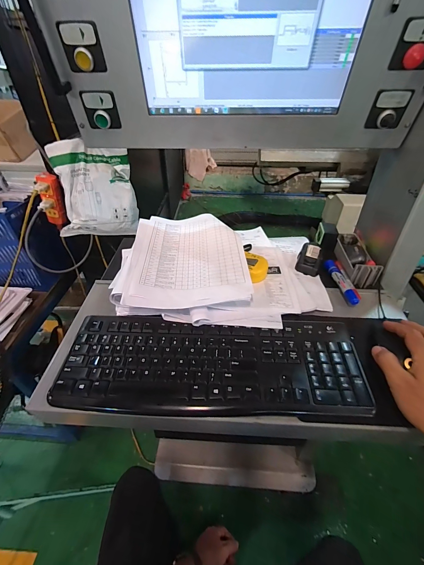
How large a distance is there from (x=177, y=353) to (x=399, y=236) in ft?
1.554

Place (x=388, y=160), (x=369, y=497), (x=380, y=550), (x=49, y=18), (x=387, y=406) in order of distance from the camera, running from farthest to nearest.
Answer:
(x=369, y=497) → (x=380, y=550) → (x=388, y=160) → (x=49, y=18) → (x=387, y=406)

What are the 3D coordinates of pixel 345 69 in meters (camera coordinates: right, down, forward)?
(0.217, -0.347, 0.423)

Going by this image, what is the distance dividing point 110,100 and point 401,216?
1.892ft

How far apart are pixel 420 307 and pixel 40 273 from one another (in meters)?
1.648

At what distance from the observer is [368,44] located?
397 millimetres

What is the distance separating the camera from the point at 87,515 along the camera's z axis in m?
1.082

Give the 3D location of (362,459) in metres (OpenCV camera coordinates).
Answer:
(0.695, 0.822, 1.206)

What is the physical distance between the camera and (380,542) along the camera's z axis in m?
1.017

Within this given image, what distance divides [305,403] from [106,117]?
57.1 cm

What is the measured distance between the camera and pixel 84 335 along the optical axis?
41.9 cm

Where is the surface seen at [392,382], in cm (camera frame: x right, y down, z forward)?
(23.6, 13.1, 34.0)

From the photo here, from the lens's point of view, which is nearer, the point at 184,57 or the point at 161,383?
the point at 161,383

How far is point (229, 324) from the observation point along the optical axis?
0.429 meters

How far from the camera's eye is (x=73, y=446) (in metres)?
1.242

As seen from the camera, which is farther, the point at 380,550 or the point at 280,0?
the point at 380,550

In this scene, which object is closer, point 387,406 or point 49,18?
point 387,406

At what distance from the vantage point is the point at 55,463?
47.72 inches

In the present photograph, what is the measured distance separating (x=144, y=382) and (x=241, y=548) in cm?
116.3

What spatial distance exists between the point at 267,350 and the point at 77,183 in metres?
0.672

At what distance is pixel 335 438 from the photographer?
1173 mm

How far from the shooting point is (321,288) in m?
0.512

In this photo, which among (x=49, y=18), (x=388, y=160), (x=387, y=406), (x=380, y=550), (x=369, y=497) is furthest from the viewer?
(x=369, y=497)
